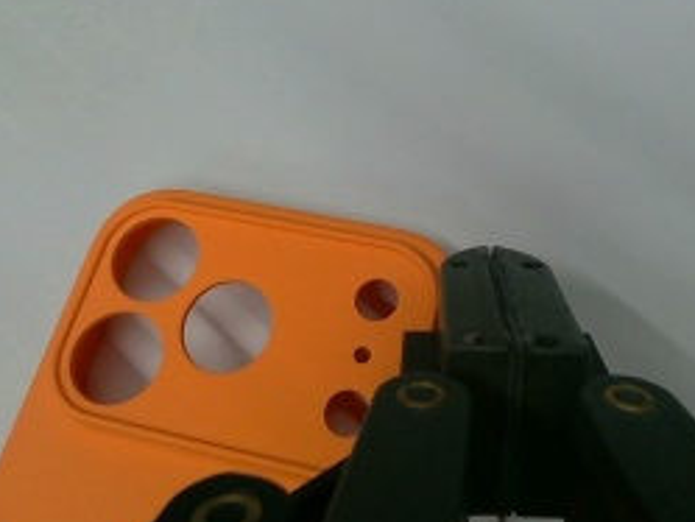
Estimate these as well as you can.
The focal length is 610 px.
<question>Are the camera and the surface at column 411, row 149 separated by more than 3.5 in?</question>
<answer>Yes</answer>
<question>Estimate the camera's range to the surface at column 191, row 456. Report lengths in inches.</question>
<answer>About 3.8 in</answer>
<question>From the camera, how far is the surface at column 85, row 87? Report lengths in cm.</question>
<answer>About 16.0 cm</answer>
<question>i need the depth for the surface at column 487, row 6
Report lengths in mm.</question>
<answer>About 146 mm</answer>
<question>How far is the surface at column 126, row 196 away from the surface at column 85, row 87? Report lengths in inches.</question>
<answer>About 1.4 in</answer>
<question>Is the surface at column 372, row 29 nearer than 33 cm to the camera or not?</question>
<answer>Yes</answer>
